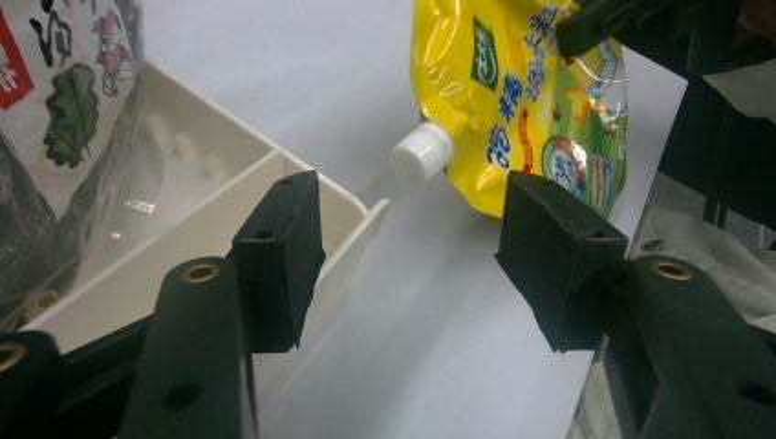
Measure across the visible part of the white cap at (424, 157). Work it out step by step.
Actual size: about 2.0 cm
Endpoints: (407, 137), (437, 171)
Size in the image = sqrt((437 - 407)^2 + (171 - 137)^2) = 45 px
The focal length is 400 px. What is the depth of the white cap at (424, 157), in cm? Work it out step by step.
Depth = focal length * actual size / size in the image = 400 * 2.0 / 45 = 17.8 cm
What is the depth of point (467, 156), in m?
0.19
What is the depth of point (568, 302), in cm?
8.1
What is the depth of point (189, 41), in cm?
32.0
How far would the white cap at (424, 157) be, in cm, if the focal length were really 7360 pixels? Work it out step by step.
Depth = focal length * actual size / size in the image = 7360 * 2.0 / 45 = 327.1 cm
